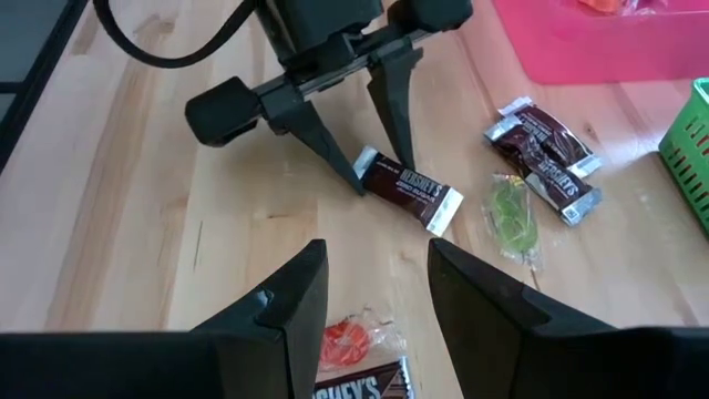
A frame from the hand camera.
For a straight-on approach to the green basket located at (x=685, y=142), what lateral and vertical repositioning does the gripper need first?
[a] 0.213m right and 0.006m up
[b] 0.213m left and 0.006m up
Answer: [a] 0.213m right and 0.006m up
Would the green basket remain out ahead of the end effector after it moves 0.08m forward?
[a] No
[b] Yes
Answer: [b] Yes
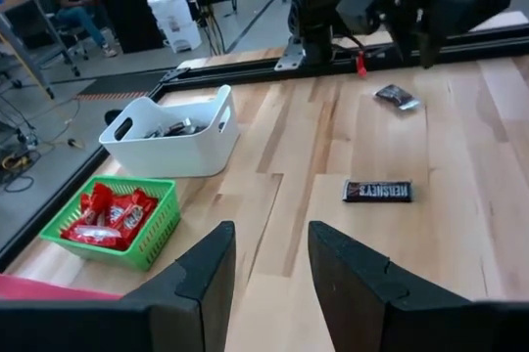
Would the white bin located at (x=192, y=155) remain out ahead of the end effector after it moves 0.63m forward?
[a] No
[b] Yes
Answer: [a] No
